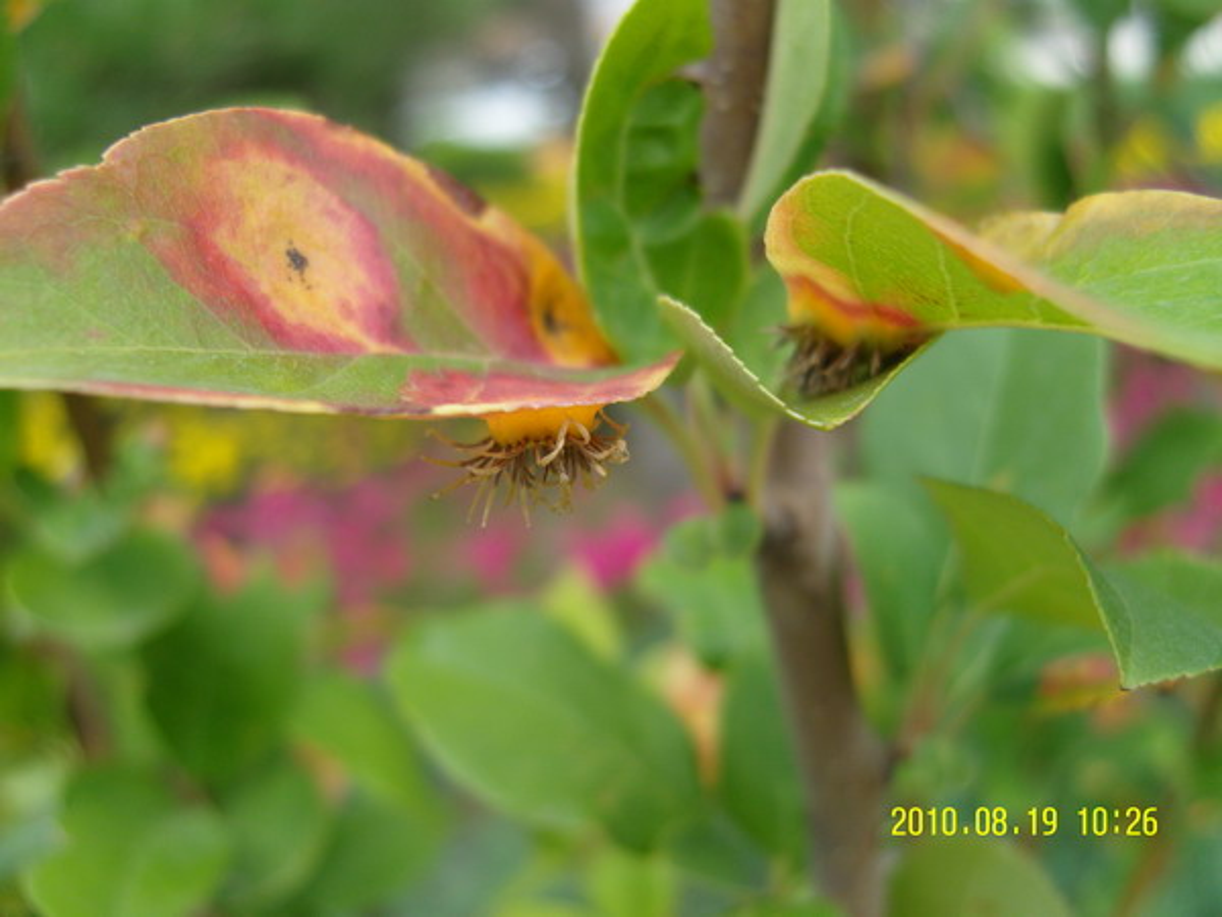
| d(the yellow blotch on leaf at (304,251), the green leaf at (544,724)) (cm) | 7.5 |
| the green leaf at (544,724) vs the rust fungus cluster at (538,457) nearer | rust fungus cluster |
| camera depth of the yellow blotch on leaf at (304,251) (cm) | 11.4 |
